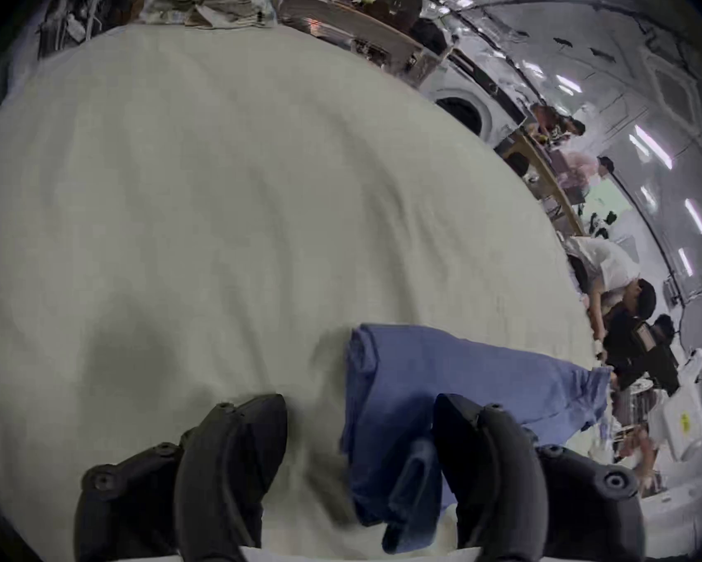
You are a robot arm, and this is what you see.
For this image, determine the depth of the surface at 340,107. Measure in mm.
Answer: 217 mm
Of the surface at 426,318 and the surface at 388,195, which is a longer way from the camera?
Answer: the surface at 388,195
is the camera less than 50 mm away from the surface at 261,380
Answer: no
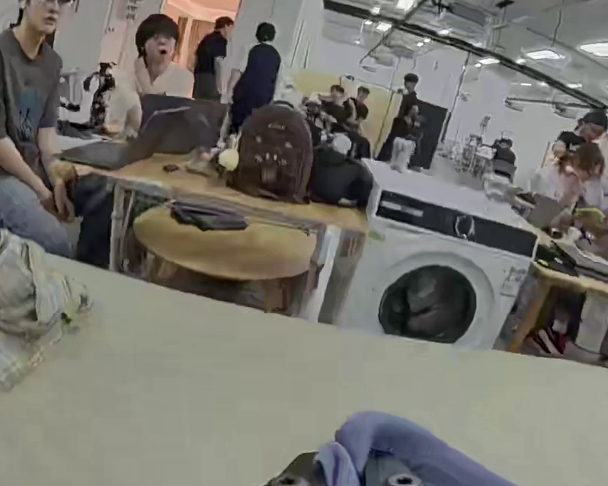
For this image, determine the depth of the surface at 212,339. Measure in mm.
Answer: 839 mm
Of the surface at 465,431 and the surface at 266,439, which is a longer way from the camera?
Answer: the surface at 465,431
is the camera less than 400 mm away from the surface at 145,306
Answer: no
